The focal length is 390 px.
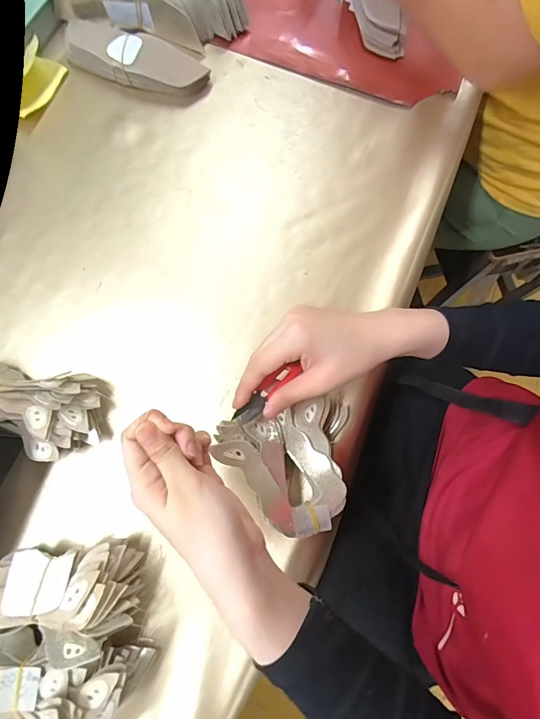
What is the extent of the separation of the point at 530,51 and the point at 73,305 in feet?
1.66

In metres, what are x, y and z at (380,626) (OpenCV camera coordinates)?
(0.116, 0.280, 0.411)

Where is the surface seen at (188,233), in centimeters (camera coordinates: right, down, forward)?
(-9.2, -14.2, 44.2)

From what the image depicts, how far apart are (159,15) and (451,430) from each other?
0.60 metres

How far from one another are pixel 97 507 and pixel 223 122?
459 millimetres

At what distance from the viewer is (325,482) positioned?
0.35m

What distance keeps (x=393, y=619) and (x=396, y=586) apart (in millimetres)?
32

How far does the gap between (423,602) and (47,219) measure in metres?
0.57

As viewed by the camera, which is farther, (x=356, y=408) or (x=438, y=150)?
(x=438, y=150)

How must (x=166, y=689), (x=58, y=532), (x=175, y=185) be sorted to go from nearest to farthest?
(x=166, y=689), (x=58, y=532), (x=175, y=185)

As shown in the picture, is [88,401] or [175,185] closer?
[88,401]

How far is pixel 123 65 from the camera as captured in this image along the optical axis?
45.1 centimetres

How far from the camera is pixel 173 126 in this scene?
469 mm

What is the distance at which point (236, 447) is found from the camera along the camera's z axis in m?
0.34

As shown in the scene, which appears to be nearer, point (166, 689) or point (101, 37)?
point (166, 689)

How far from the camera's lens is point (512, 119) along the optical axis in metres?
0.49

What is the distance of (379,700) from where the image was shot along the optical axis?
0.27 metres

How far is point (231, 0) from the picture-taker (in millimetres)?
470

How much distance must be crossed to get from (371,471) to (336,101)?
45.2 cm

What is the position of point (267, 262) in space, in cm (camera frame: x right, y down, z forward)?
(-0.3, -10.8, 43.4)

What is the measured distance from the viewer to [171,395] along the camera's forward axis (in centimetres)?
41.4

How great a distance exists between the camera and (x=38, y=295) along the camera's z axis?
1.380 ft

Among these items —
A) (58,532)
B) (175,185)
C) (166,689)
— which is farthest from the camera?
(175,185)
